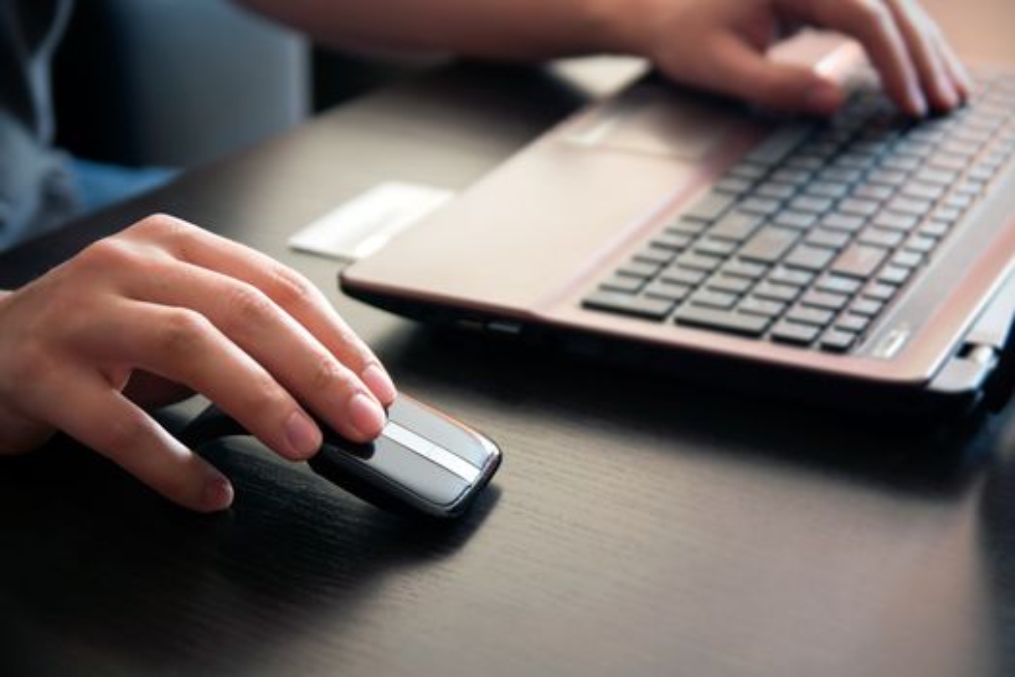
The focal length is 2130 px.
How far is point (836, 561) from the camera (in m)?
0.689
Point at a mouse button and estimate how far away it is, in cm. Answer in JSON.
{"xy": [399, 472], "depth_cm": 70.4}
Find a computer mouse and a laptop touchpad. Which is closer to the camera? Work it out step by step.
Computer mouse: at (393, 461), depth ≈ 70.6 cm
Laptop touchpad: at (656, 124), depth ≈ 101.1 cm
Compare the depths: 70.6 < 101.1
Closer: computer mouse
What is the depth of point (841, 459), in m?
0.741
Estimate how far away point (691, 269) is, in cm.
81.8
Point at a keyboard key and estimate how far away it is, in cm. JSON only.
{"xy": [724, 320], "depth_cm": 77.5}
